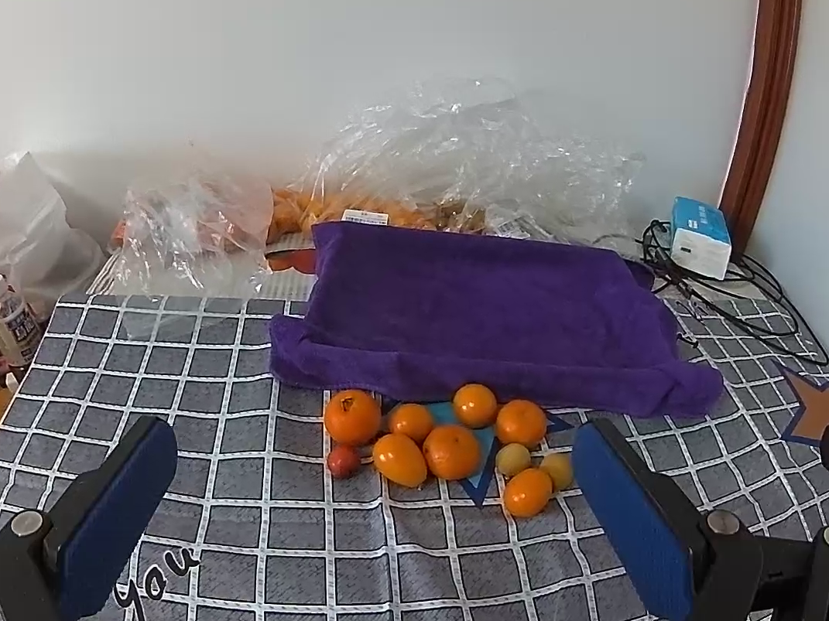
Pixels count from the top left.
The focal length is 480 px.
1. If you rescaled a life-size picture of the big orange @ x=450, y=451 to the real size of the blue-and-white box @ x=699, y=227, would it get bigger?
Yes
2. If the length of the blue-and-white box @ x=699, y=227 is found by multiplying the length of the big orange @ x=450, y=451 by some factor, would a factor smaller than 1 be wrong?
Yes
